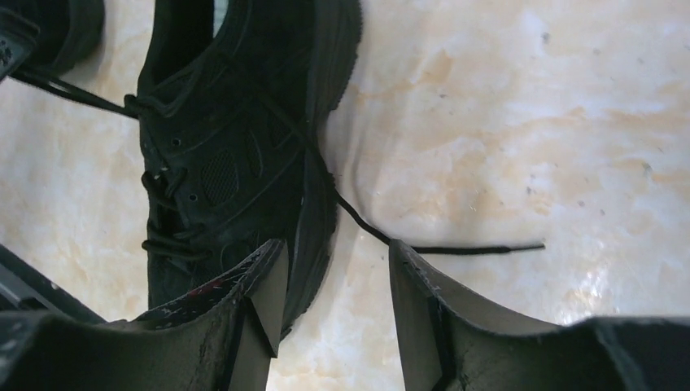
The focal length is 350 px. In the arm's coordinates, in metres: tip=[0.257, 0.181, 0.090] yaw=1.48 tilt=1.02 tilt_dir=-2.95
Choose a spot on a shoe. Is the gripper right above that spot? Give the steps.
Shoe: at (242, 85)
Where the gripper would land: (389, 242)
Error right in the image ≈ -0.045 m
Error up in the image ≈ 0.074 m
Image right, in the arm's axes = (cos(yaw), sin(yaw)) = (cos(1.48), sin(1.48)) = (0.091, 0.996)
Image up, in the arm's axes = (-sin(yaw), cos(yaw)) = (-0.996, 0.091)
Move = error right × image right + error up × image up = -0.045 × (0.091, 0.996) + 0.074 × (-0.996, 0.091) = (-0.078, -0.038) m
New position = tip + move = (0.257, 0.181) + (-0.078, -0.038) = (0.179, 0.143) m
Length of the move = √((-0.078)² + (-0.038)²) = 0.087 m
Lined up (within 0.02 m)? 0.087 ≥ 0.02, so no
